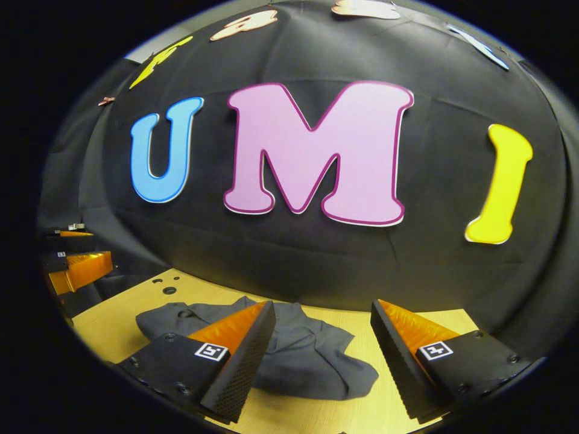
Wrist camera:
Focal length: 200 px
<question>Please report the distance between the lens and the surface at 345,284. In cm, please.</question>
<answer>That's 41.8 cm.</answer>
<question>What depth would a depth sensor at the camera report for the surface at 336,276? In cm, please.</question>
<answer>It's about 41.3 cm away.</answer>
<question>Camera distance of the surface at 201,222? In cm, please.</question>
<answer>45.3 cm, roughly.</answer>
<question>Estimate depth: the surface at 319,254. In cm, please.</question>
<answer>Approximately 39.2 cm.</answer>
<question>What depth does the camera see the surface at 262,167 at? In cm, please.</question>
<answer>Close to 35.0 cm.</answer>
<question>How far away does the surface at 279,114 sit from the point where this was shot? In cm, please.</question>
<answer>About 31.3 cm from the camera.</answer>
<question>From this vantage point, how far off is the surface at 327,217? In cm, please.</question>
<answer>Roughly 35.1 cm.</answer>
